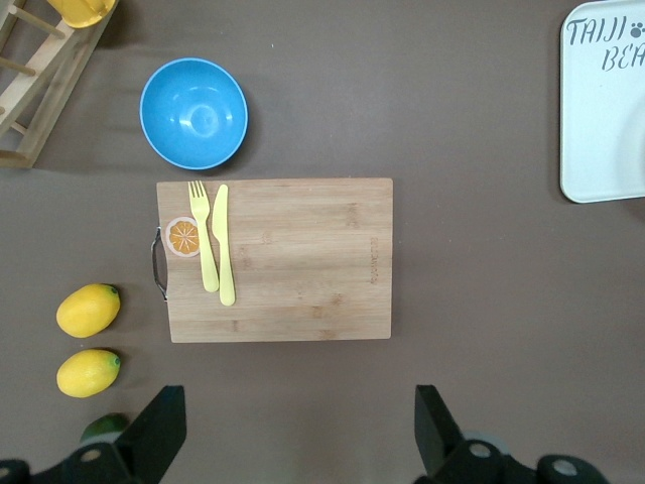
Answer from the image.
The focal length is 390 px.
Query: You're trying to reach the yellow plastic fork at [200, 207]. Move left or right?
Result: Left.
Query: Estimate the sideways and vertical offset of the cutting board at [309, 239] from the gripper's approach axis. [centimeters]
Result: 1.3 cm left, 3.8 cm up.
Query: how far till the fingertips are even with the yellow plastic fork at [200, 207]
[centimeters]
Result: 38.2 cm.
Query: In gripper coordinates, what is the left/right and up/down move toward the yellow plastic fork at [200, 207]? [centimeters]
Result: 16.4 cm left, 8.3 cm up.
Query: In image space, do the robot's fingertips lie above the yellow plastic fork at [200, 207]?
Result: No.
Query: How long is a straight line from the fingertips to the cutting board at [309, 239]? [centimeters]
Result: 39.7 cm.
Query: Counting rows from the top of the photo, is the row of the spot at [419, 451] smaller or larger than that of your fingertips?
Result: Larger.
